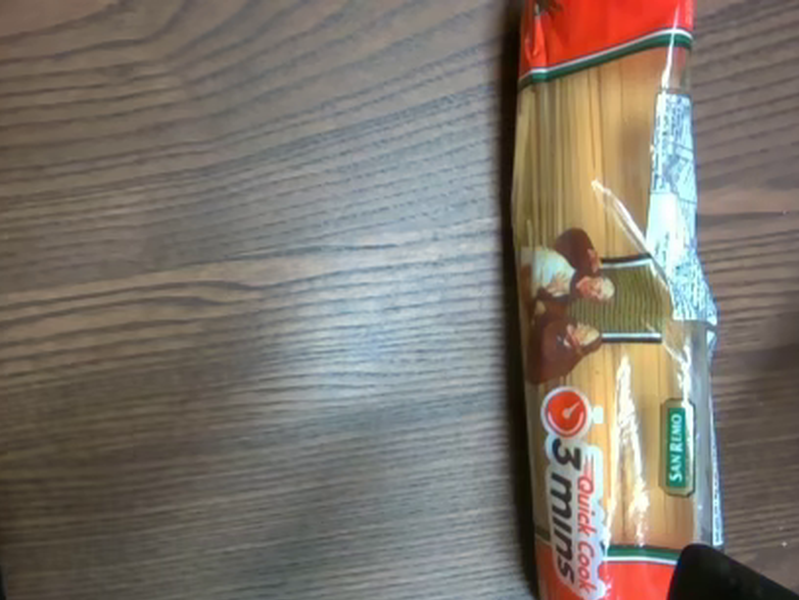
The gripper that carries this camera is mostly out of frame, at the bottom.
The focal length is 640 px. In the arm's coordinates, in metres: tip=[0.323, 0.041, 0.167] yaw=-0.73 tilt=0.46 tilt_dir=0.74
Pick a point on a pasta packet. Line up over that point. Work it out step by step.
Pasta packet: at (619, 310)
Spot straight below the gripper: (301, 437)
Offset right in the picture ≈ 0.111 m
Offset up in the picture ≈ 0.051 m
Picture right, in the arm's axes = (cos(yaw), sin(yaw)) = (cos(-0.73), sin(-0.73)) = (0.745, -0.667)
Picture up, in the arm's axes = (-sin(yaw), cos(yaw)) = (0.667, 0.745)
Move = offset right · picture right + offset up · picture up = 0.111 · (0.745, -0.667) + 0.051 · (0.667, 0.745) = (0.117, -0.036) m
Target = tip + move = (0.323, 0.041) + (0.117, -0.036) = (0.440, 0.005) m
Length of the move = √(0.117² + (-0.036)²) = 0.122 m
Lined up before the move (within 0.02 m)? 0.122 ≥ 0.02, so no
